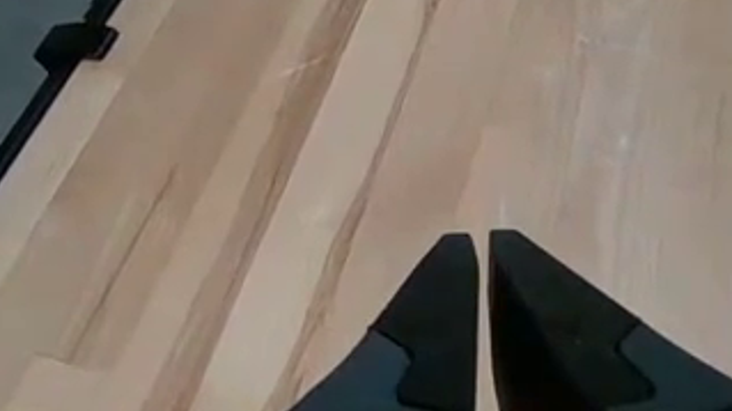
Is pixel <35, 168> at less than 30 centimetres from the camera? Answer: no
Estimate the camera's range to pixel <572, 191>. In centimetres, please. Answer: Pixel <572, 191> sits about 34.7 centimetres away.
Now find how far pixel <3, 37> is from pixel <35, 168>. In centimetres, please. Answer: Around 171.1 centimetres, point to point.
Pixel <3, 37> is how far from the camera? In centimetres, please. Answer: Close to 193.1 centimetres.
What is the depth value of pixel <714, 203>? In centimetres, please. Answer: It's roughly 32.5 centimetres from the lens.
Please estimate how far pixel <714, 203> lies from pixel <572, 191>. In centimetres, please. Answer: That's roughly 6.3 centimetres.
